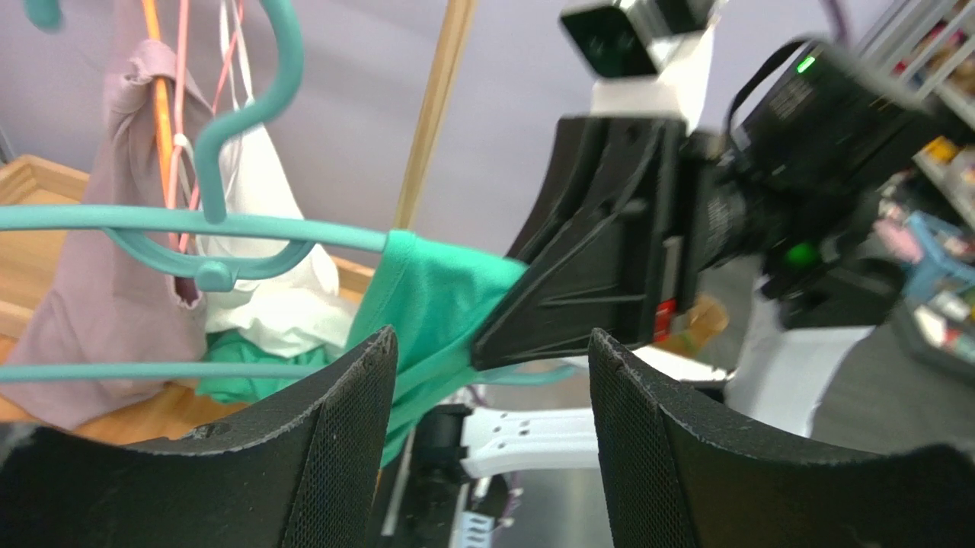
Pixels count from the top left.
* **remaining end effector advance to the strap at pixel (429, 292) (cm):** 4
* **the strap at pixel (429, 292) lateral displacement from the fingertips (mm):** 26 to the left
